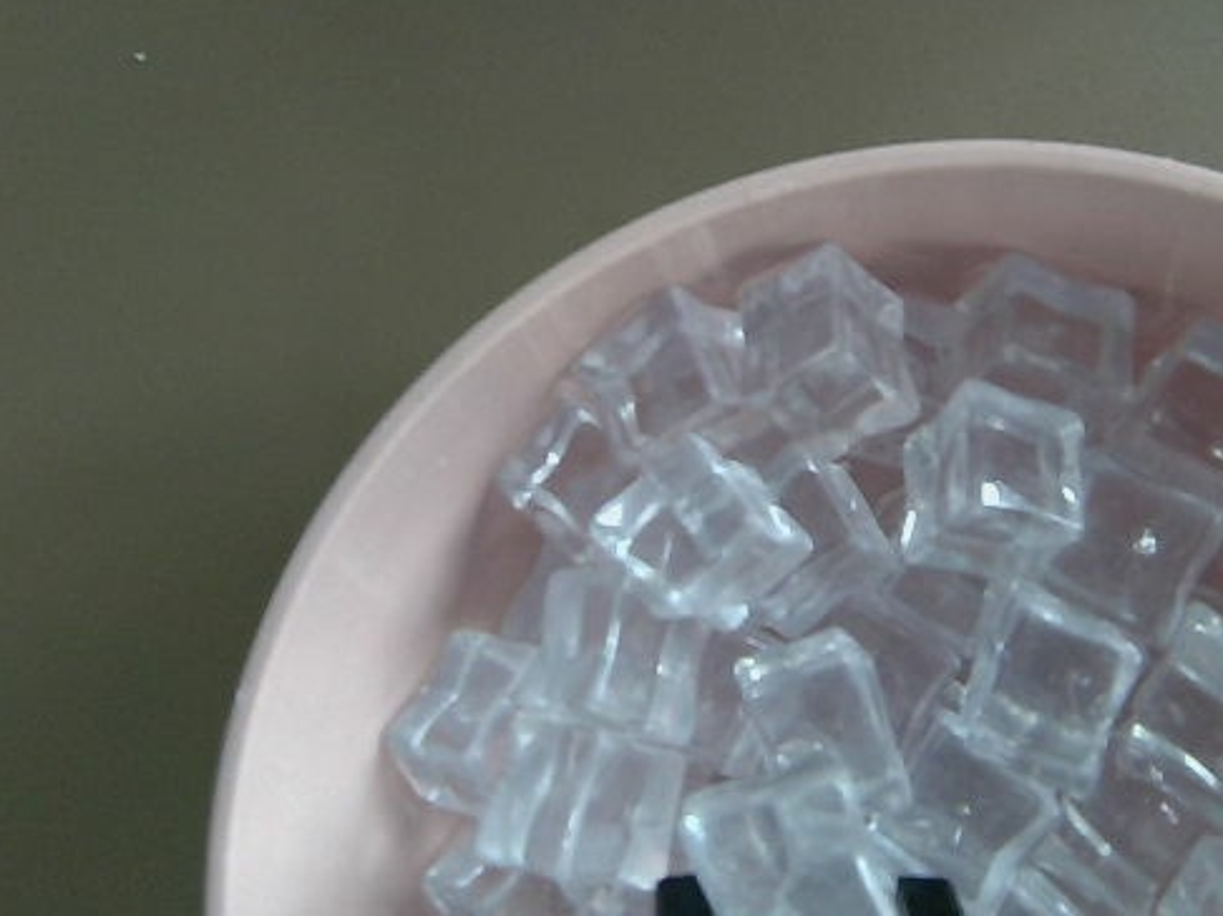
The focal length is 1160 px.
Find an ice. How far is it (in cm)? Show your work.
Position in the image: (446, 738)
Opposite edges: (431, 801), (476, 634)
Apparent size = √((476 − 431)² + (801 − 634)²) = 173 px
Real size ≈ 2.8 cm
Distance = focal length × real size / apparent size = 1160 × 2.8 / 173 = 18.8 cm
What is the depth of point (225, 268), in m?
0.255
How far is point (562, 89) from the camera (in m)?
0.251
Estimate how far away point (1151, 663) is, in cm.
18.9
